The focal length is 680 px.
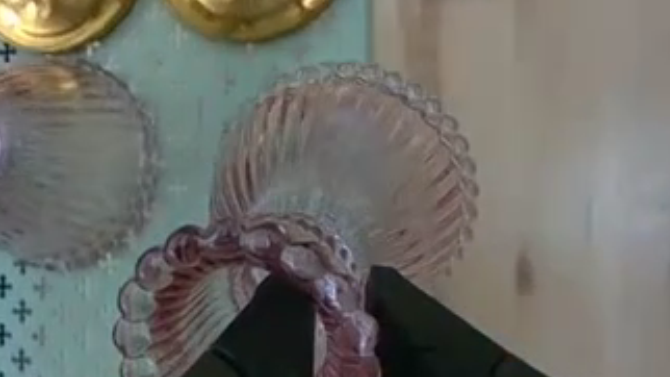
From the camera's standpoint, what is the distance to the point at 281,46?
0.689 feet

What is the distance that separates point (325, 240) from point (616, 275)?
9.96 inches

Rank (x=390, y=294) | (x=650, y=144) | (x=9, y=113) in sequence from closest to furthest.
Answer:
(x=390, y=294)
(x=9, y=113)
(x=650, y=144)

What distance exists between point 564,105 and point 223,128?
0.604 ft

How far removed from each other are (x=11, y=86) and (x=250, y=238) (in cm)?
13.3

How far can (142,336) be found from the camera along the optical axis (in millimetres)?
111

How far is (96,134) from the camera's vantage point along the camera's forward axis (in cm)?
20.5

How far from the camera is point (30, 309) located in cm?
22.1

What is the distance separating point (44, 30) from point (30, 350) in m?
0.11

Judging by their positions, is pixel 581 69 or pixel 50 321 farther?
pixel 581 69

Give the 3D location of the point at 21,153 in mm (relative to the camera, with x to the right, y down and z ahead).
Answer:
(-91, -10, 189)

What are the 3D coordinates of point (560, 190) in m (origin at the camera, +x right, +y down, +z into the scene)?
(0.104, 0.001, 0.325)

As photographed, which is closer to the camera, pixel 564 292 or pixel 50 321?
pixel 50 321

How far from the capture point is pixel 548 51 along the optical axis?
12.96 inches

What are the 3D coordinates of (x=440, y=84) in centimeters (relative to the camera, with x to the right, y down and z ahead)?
(5.1, -5.1, 33.8)

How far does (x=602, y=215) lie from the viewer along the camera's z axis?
1.052 feet

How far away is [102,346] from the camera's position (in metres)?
0.22

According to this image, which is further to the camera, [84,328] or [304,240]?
[84,328]

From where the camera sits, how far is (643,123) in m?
0.32

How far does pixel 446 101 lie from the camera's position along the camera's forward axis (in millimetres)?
336

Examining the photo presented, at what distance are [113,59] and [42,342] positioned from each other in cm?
9.8

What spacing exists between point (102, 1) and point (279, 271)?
15.1 cm

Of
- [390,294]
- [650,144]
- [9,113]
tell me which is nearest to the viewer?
[390,294]
